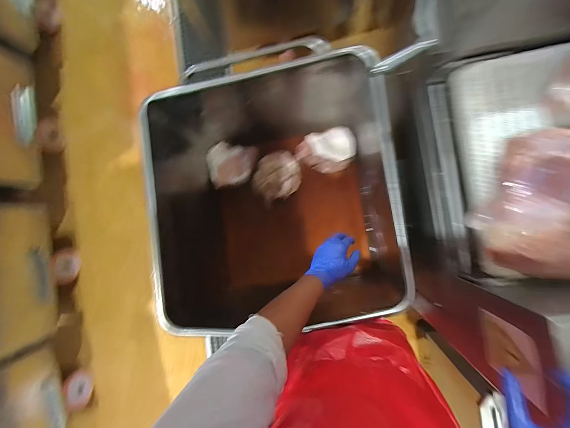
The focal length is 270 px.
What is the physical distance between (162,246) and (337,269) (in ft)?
1.558

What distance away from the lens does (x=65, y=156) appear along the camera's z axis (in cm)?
142.6

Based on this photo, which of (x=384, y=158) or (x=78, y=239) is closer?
(x=384, y=158)

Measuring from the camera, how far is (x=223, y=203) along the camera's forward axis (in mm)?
1123

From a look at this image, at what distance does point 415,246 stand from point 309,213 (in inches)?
17.80

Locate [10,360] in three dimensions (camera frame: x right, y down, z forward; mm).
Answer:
(-1133, 604, 1119)

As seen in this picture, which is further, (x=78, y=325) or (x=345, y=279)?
(x=78, y=325)

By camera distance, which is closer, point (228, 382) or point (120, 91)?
point (228, 382)

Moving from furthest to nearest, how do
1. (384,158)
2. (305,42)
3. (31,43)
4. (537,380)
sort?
(31,43) → (305,42) → (384,158) → (537,380)

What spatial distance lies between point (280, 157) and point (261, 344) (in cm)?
85.6

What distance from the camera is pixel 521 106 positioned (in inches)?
18.56

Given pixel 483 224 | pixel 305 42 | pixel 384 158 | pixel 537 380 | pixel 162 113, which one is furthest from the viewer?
pixel 162 113

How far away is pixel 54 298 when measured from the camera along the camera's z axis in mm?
1305

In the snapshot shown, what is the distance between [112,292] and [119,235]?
1.085 feet

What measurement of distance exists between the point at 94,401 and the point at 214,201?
4.474 ft

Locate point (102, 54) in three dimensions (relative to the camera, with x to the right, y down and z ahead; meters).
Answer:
(-0.977, -0.853, 1.452)

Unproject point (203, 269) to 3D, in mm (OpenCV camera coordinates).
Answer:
(-280, 189, 930)

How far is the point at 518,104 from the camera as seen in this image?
472mm

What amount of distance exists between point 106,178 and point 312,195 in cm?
119.9

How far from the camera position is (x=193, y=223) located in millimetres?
907

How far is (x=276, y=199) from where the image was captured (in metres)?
1.124

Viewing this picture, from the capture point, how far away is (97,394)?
1495mm

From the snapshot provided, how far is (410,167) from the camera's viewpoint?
2.787ft
